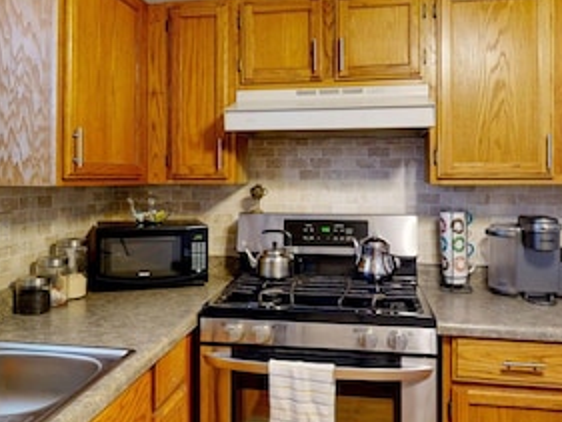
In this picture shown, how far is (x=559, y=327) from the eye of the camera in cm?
172

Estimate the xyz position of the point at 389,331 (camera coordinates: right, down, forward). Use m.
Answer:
(0.35, 0.39, 1.75)

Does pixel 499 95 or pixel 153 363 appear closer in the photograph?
pixel 153 363

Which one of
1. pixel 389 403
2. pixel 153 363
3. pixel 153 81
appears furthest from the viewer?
pixel 153 81

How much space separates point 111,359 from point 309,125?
1104 mm

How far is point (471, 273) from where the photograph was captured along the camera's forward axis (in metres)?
2.33

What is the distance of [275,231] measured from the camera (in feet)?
7.98

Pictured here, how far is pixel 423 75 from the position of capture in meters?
2.11

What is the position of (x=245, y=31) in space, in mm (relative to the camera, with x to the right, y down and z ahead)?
(-163, -798, 2214)

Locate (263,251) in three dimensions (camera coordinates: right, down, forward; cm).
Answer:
(-9, 18, 241)

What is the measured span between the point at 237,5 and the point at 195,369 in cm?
152

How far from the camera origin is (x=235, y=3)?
2.22 m

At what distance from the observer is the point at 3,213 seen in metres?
1.81

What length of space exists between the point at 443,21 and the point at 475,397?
1.41 meters

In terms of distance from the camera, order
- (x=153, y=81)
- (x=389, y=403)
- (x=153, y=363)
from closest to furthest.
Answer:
(x=153, y=363), (x=389, y=403), (x=153, y=81)

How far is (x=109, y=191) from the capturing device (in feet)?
8.65

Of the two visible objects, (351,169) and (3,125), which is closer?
(3,125)

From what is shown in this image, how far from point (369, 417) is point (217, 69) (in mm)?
1508

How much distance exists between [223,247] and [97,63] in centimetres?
115

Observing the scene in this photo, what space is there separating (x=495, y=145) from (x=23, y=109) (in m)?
1.75

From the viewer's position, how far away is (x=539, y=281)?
79.6 inches

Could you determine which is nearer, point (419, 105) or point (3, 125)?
point (3, 125)

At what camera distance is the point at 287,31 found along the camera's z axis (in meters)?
2.20
